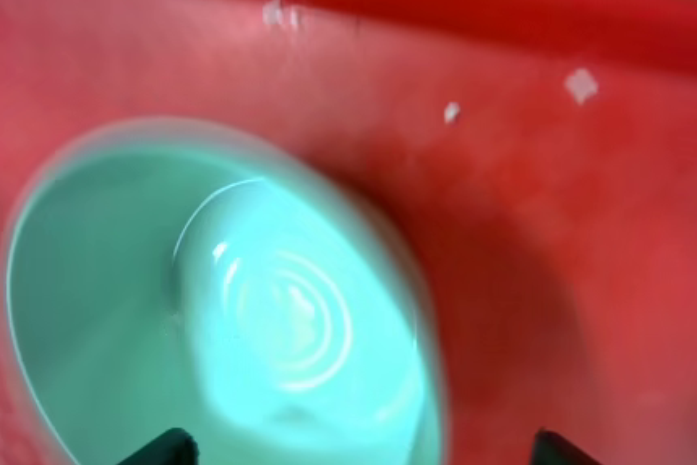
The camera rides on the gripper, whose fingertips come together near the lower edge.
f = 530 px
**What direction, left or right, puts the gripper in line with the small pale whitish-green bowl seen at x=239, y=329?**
left

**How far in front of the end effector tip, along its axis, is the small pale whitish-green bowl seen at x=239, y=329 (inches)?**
roughly 2.7 inches

